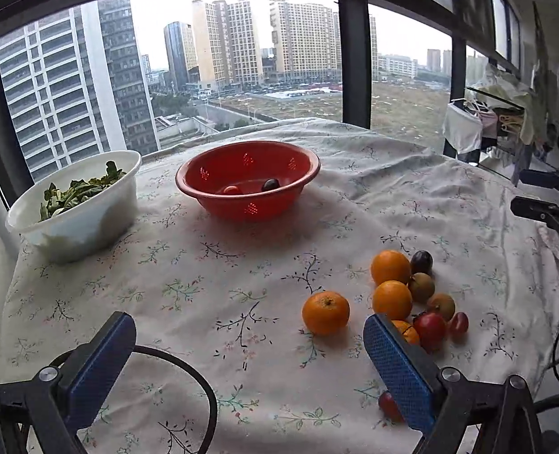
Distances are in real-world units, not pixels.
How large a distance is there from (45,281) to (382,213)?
0.468 meters

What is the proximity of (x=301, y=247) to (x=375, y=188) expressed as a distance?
192 mm

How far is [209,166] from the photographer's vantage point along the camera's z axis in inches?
16.85

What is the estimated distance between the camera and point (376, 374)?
185 millimetres

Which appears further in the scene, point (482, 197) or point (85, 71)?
point (85, 71)

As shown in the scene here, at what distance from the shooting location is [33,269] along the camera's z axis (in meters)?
0.285

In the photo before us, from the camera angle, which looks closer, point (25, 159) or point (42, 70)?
point (42, 70)

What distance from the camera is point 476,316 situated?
211 mm

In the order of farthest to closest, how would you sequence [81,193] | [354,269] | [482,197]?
[482,197]
[81,193]
[354,269]

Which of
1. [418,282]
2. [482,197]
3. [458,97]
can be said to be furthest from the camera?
[458,97]

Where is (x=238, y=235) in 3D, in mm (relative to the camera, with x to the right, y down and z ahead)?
(-50, 10, 339)

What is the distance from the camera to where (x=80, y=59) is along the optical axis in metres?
0.469

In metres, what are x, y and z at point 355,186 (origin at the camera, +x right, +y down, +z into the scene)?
(0.119, -0.063, 0.419)

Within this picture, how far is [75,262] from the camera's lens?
297 mm

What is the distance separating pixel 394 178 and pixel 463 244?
0.187 metres

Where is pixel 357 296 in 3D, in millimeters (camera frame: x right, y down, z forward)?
(76, 65, 253)

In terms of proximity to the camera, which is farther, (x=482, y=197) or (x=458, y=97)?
(x=458, y=97)

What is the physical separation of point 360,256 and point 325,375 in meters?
0.143

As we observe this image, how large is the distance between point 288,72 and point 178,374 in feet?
3.002

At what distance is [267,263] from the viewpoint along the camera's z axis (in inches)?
11.56

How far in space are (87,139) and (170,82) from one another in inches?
10.95

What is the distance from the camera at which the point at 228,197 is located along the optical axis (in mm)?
299

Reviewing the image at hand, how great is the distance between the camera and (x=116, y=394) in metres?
0.163
